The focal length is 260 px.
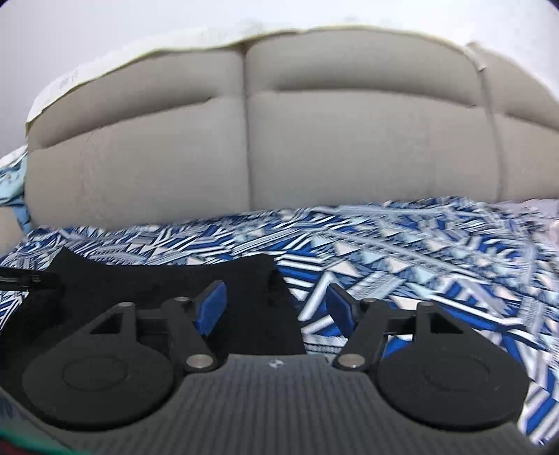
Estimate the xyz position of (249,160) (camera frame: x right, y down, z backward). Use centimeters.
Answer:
(-5.7, -12.4, -49.1)

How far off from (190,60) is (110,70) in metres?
0.206

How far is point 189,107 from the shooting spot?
1.570 ft

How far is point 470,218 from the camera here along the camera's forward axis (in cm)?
36.9

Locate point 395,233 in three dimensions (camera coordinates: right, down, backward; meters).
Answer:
(0.166, 0.011, -0.347)

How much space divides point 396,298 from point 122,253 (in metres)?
0.375

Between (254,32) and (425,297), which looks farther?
(254,32)

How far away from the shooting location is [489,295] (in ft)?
0.664

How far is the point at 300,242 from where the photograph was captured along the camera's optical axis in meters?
0.343

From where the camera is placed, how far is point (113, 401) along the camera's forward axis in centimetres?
3.7

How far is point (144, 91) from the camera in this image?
0.454 m

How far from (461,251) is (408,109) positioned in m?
0.321

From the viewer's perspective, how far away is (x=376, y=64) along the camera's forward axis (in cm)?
44.6

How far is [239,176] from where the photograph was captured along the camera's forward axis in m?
0.486

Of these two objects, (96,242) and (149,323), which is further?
(96,242)

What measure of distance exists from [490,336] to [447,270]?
104 mm

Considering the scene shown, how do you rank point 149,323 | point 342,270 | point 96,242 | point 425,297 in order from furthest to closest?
point 96,242 → point 342,270 → point 425,297 → point 149,323

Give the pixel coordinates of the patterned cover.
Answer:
[419,263]
